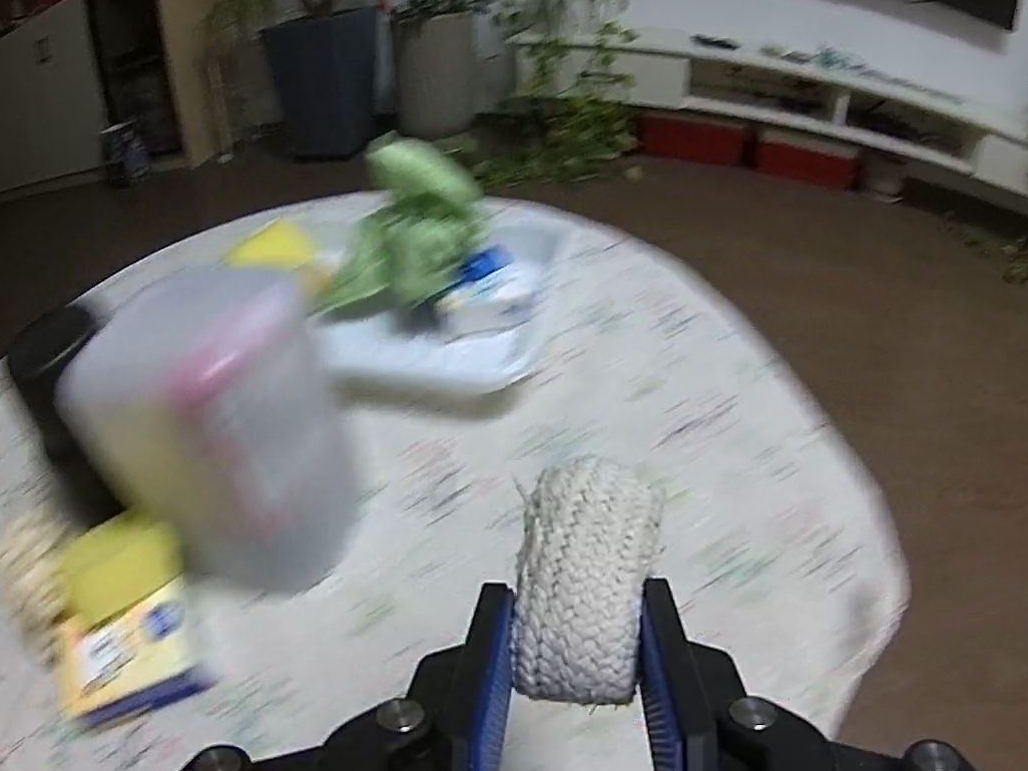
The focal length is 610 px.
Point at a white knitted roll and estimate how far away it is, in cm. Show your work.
Pixel: (588, 553)
Opposite edges: (518, 571), (641, 587)
Apparent size = √((641 − 518)² + (587 − 571)²) = 124 px
True size ≈ 2.1 cm
Distance = focal length × true size / apparent size = 610 × 2.1 / 124 = 10.3 cm
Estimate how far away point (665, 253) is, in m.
1.390
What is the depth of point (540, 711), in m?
0.230
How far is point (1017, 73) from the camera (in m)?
1.396
